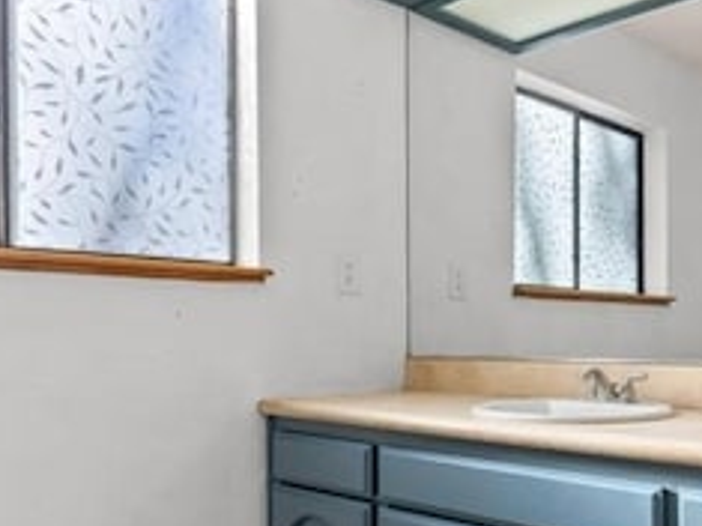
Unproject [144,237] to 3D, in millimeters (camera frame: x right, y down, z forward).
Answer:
(-493, -51, 2225)

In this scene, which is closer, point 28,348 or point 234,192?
point 28,348

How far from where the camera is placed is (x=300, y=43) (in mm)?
2431

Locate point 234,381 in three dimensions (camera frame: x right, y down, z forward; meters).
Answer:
(-0.28, 0.33, 2.22)

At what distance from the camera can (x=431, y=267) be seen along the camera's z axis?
8.27 feet

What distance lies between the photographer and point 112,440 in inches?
80.1

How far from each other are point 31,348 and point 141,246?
0.39 meters

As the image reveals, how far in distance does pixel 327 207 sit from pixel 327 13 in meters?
0.57

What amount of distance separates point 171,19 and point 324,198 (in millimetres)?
597

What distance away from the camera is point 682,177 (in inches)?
73.5

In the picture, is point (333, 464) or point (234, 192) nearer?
point (333, 464)

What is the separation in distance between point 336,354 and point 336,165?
55 centimetres

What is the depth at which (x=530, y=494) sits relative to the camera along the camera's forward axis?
1435 mm

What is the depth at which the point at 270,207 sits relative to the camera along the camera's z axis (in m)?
2.32

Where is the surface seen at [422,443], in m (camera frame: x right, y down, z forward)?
(0.17, 0.40, 1.72)

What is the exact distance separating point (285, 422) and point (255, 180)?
66 centimetres

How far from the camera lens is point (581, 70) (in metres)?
2.18

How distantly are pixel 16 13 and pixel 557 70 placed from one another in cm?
132

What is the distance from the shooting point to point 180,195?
2293 millimetres

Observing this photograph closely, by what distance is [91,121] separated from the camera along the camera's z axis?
2.17 metres
